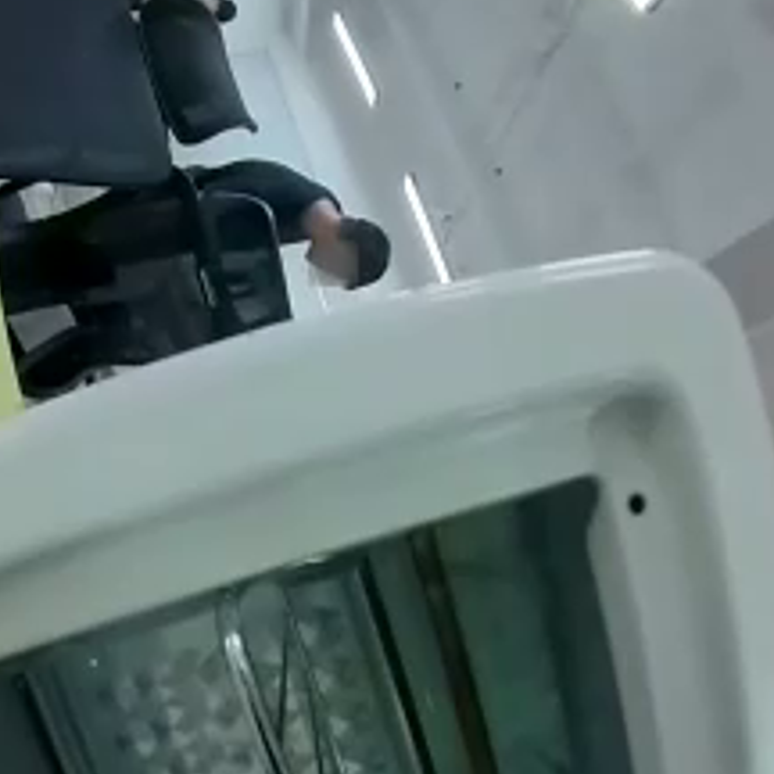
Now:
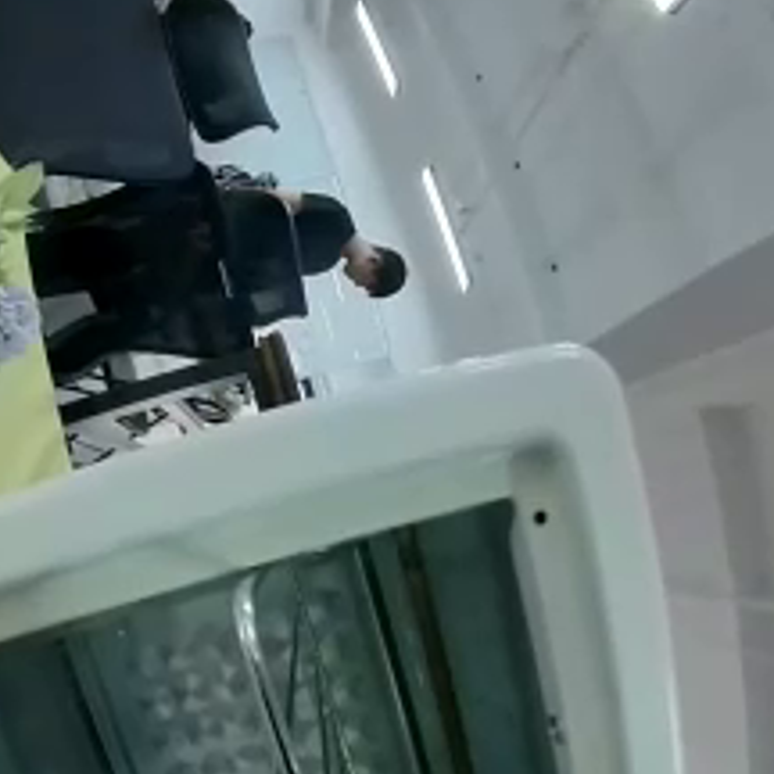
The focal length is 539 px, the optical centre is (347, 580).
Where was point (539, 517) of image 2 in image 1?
[634, 502]
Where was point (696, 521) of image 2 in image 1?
hidden
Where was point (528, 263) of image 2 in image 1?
[512, 268]
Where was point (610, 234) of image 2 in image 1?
[594, 237]
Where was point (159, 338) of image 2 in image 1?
[143, 351]
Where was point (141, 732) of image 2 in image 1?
[119, 773]
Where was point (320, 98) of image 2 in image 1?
[300, 111]
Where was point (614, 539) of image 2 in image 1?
[744, 532]
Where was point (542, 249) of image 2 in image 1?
[526, 254]
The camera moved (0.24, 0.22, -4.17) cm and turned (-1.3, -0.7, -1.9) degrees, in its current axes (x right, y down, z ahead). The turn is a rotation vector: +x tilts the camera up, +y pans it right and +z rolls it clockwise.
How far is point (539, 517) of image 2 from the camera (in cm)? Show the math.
Match in image 1: (634, 502)
Lens distortion: too large to triangulate
Estimated depth ≈ 11.7 cm
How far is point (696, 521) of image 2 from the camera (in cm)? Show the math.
Match in image 1: hidden, so can't triangulate
Estimated depth ≈ 340.4 cm
